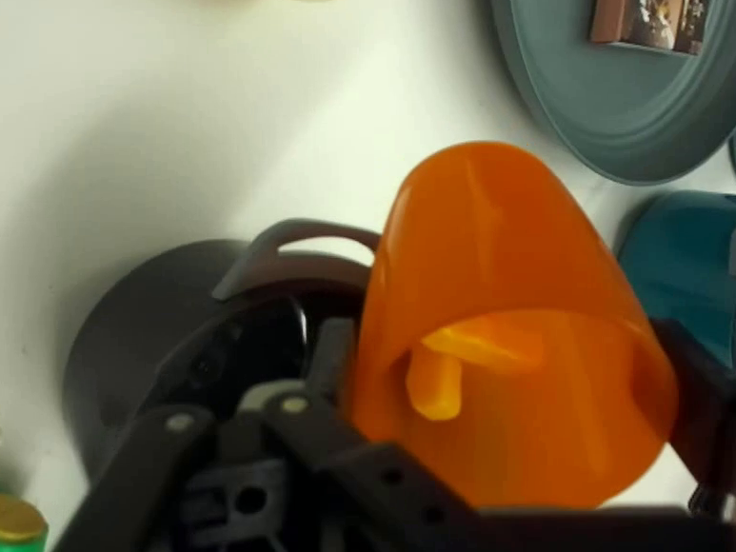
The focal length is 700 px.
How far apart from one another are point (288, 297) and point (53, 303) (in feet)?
0.322

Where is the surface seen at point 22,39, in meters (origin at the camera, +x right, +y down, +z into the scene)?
(-0.110, -0.075, 0.220)

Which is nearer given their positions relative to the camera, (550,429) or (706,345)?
(550,429)

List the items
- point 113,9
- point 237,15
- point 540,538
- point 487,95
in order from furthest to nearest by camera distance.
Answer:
point 487,95, point 237,15, point 113,9, point 540,538

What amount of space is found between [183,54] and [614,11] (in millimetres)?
216

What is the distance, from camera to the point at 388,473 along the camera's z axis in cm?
9.5

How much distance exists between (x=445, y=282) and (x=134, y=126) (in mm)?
150

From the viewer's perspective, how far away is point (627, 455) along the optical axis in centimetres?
16.0

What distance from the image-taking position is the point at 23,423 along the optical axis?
249mm

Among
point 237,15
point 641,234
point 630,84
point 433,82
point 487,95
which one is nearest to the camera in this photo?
point 237,15

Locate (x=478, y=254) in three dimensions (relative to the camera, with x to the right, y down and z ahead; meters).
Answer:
(0.024, -0.005, 0.151)

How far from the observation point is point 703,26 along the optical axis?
38.0 centimetres

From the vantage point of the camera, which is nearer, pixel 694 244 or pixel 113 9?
pixel 113 9

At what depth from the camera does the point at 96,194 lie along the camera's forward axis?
24.4cm

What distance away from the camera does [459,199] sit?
0.556 ft

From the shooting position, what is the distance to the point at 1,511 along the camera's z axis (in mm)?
229

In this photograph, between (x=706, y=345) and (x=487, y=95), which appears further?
(x=706, y=345)

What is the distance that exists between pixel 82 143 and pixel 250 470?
0.166 m

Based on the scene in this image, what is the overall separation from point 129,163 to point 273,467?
0.168m

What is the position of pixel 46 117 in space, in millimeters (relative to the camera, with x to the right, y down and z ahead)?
(-106, -53, 229)

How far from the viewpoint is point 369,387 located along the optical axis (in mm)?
146

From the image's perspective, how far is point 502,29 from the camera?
30.5 cm

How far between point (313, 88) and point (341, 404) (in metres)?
0.186
